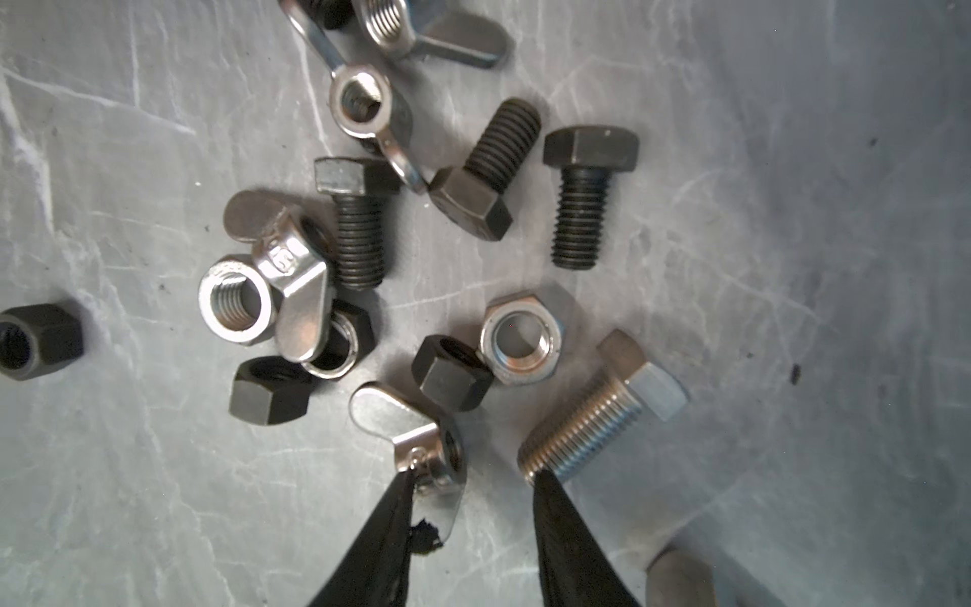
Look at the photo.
Query: Does a band rising from the image's bottom edge touch the nuts at pixel x=549, y=320 before it touches the screws at pixel x=578, y=193?
Result: Yes
Query: With pixel rows counted downward from the top edge, which has the larger row number, the screws at pixel x=578, y=193 or the nuts at pixel x=549, y=320?
Result: The nuts
